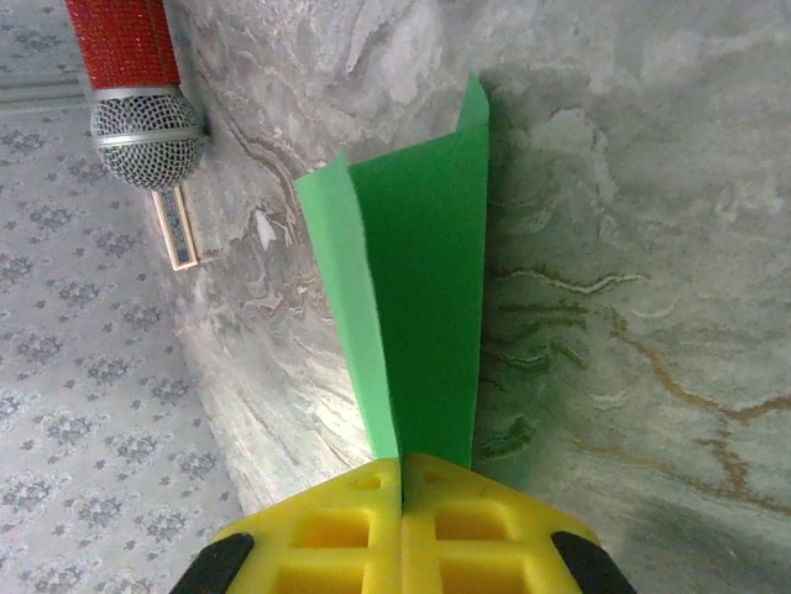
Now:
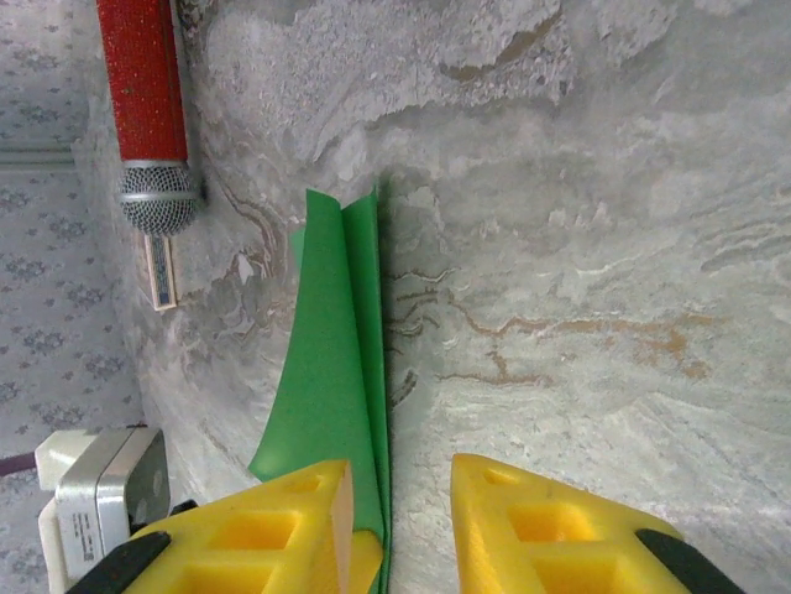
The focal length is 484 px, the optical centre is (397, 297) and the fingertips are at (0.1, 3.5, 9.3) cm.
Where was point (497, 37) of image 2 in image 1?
out of view
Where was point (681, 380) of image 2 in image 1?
out of view
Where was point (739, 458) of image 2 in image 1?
out of view
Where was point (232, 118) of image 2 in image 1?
[226, 14]
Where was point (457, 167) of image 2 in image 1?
[669, 62]
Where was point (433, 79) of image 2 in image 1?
out of view
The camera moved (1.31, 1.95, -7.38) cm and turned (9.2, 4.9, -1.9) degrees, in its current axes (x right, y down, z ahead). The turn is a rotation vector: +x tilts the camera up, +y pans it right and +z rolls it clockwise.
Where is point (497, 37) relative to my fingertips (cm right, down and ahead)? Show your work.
In image 1: out of view, so can't triangulate
Estimated depth ≈ 12.5 cm
Right of the camera = (x − centre x) × depth / focal length = (497 − 397) × 12.5 / 484 = 2.6 cm
Down from the camera = (y − centre y) × depth / focal length = (37 − 297) × 12.5 / 484 = -6.7 cm
From the fingertips = (right, down, depth) − fingertips = (2.6, -6.7, 12.5) − (0.1, 3.5, 9.3) = (2.5, -10.2, 3.2) cm
Between the fingers? no
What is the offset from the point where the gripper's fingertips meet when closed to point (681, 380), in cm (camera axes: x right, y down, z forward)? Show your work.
In image 1: out of view, so can't triangulate
Estimated depth ≈ 10.6 cm
Right of the camera = (x − centre x) × depth / focal length = (681 − 397) × 10.6 / 484 = 6.2 cm
Down from the camera = (y − centre y) × depth / focal length = (380 − 297) × 10.6 / 484 = 1.8 cm
From the fingertips = (right, down, depth) − fingertips = (6.2, 1.8, 10.6) − (0.1, 3.5, 9.3) = (6.1, -1.7, 1.3) cm
Between the fingers? no
